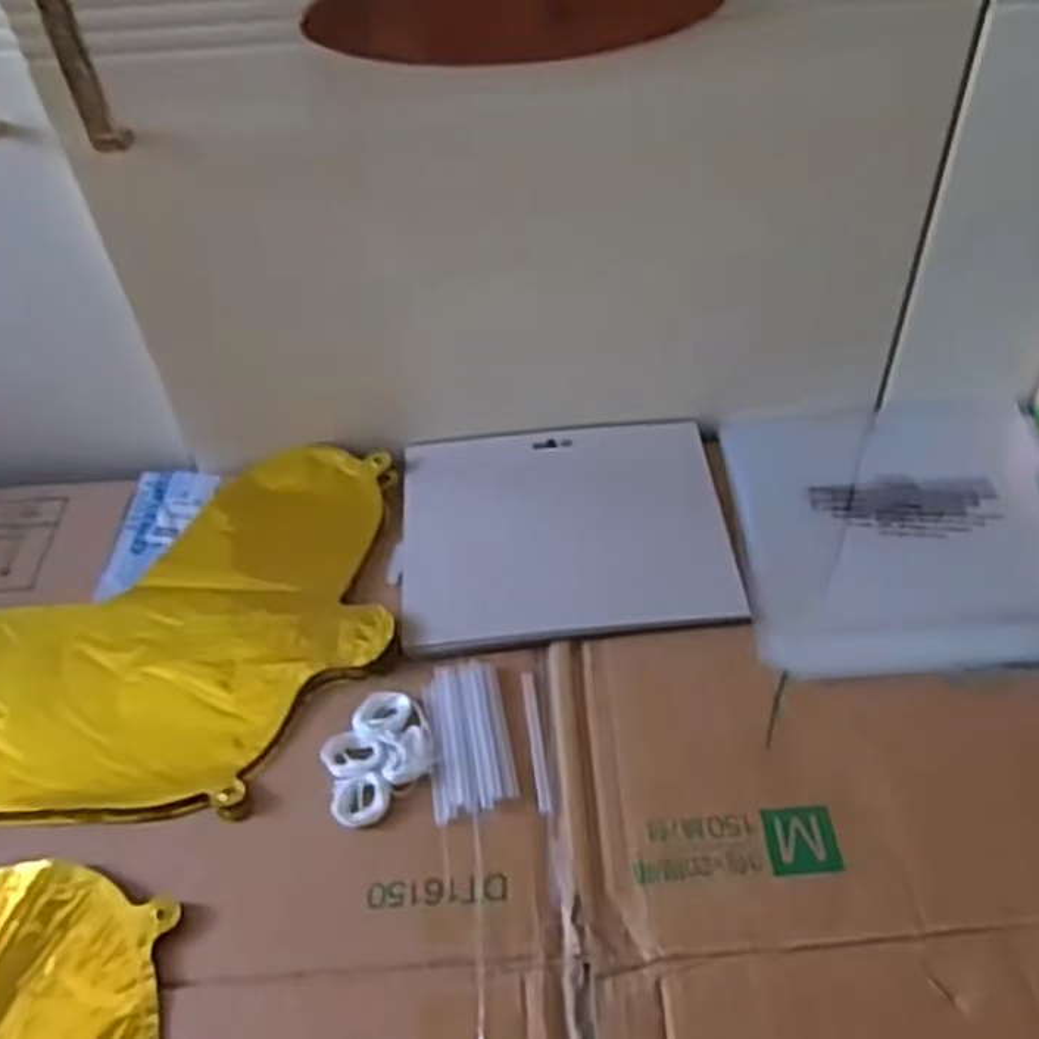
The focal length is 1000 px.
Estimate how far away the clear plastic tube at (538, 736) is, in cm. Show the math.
Endpoints: (527, 671), (548, 816)
True size ≈ 7.4 cm
Size in pixels = √((548 - 527)² + (816 - 671)²) = 147 px
Distance = focal length × true size / size in pixels = 1000 × 7.4 / 147 = 50.3 cm
